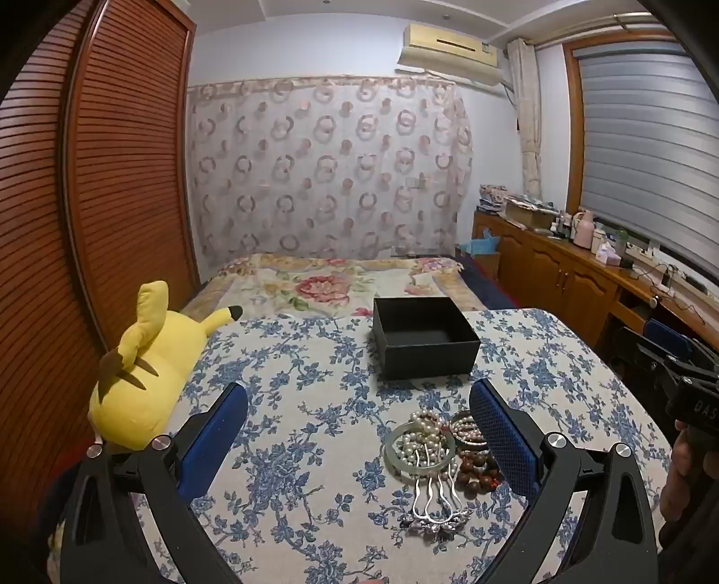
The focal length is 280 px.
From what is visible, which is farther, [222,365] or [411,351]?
[222,365]

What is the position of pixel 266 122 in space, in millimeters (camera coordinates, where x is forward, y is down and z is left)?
(1698, -1403, 710)

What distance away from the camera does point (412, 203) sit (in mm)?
2140

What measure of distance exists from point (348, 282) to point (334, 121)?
1.389 meters

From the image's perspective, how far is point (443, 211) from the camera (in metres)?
2.177

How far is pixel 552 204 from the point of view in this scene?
5.553 feet

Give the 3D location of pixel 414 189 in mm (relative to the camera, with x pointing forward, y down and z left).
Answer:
(2087, -949, -451)

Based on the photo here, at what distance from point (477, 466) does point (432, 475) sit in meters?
0.047

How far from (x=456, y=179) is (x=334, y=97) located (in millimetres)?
1210

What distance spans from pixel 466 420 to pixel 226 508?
0.900 ft

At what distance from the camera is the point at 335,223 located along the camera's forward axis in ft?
7.063

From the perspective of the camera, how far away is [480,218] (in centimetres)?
218.7

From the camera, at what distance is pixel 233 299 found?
3.434ft

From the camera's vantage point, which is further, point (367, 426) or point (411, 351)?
point (411, 351)

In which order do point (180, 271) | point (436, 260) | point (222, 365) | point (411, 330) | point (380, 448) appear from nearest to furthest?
point (380, 448)
point (222, 365)
point (411, 330)
point (180, 271)
point (436, 260)

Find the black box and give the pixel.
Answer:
(425, 344)

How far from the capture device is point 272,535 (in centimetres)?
16.8

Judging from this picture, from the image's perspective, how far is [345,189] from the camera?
2.042 m
